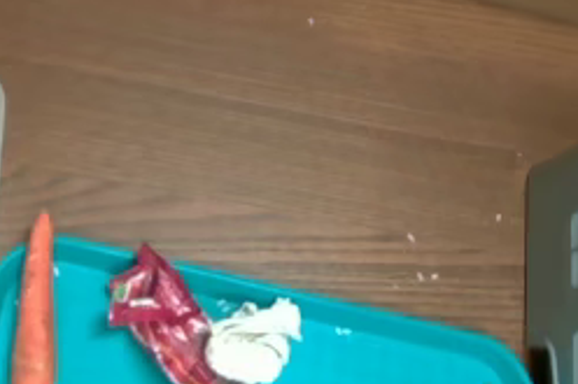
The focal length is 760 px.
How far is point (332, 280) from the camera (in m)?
0.585
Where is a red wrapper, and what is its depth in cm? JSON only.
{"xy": [157, 310], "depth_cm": 50.9}
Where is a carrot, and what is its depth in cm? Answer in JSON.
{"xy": [33, 368], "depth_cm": 47.9}
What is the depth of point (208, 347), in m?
0.509
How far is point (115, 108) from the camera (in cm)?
59.4
